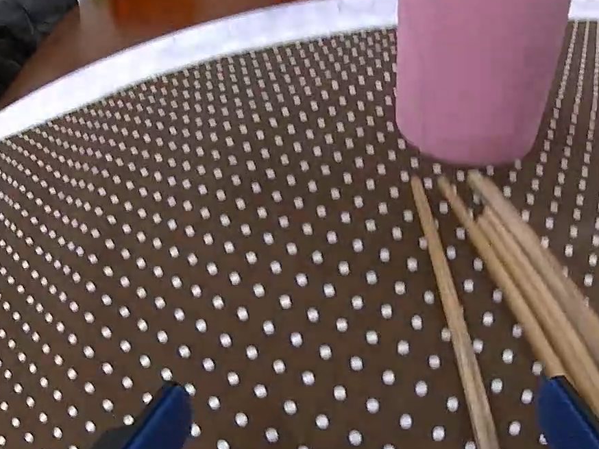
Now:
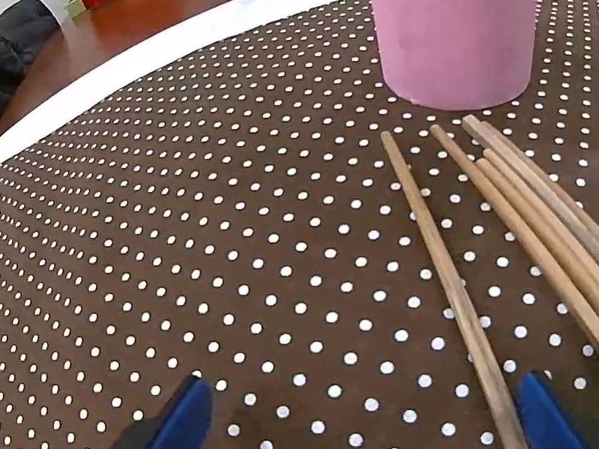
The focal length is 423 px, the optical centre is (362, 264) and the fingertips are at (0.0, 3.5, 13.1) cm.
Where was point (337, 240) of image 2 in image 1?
[335, 278]
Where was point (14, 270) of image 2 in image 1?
[9, 253]
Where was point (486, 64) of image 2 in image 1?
[496, 126]
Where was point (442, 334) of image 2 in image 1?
[426, 380]
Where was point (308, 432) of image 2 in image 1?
out of view
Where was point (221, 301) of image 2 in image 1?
[219, 321]
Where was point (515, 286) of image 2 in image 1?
[497, 342]
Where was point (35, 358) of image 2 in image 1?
[25, 346]
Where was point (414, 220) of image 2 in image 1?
[411, 269]
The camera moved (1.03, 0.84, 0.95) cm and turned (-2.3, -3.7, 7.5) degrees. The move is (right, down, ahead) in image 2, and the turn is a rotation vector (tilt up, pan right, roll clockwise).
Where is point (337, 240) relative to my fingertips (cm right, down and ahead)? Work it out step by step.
In image 1: (335, 278)
Lens distortion: small
With the camera's turn undone = (335, 278) rotated by (2.3, 3.7, -7.5) degrees = (363, 263)
Disparity in x = 363 - 337 = 26 px
Pixels from centre = 363 - 362 = 1 px
Depth = (focal length * move right - pixels from centre * move ahead) / disparity = (423 * 1.03 - 1 * 0.95) / 26 = (435.69 - 0.95) / 26 = 434.74 / 26 = 16.7 cm
Right of the camera = (x - centre x) * depth / focal length = (337 - 362) * 16.7 / 423 = -1.0 cm
Down from the camera = (y - centre y) * depth / focal length = (240 - 264) * 16.7 / 423 = -0.9 cm
Offset = (right, down, depth) - fingertips = (-1.0, -0.9, 16.7) - (0.0, 3.5, 13.1) = (-1.0, -4.4, 3.6) cm
Between the fingers? no
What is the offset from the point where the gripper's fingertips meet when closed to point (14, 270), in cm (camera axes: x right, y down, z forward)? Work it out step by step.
In image 1: (9, 253)
Lens distortion: noticeable, but triangulation still works here
With the camera's turn undone = (9, 253) rotated by (2.3, 3.7, -7.5) degrees = (53, 279)
Disparity in x = 53 - 14 = 39 px
Pixels from centre = 53 - 362 = -309 px
Depth = (focal length * move right - pixels from centre * move ahead) / disparity = (423 * 1.03 - (-309) * 0.95) / 39 = (435.69 - (-293.55)) / 39 = 729.24 / 39 = 18.7 cm
Right of the camera: about -20.6 cm
Down from the camera: about 0.3 cm
Offset = (right, down, depth) - fingertips = (-20.6, 0.3, 18.7) - (0.0, 3.5, 13.1) = (-20.6, -3.2, 5.6) cm
Between the fingers? no
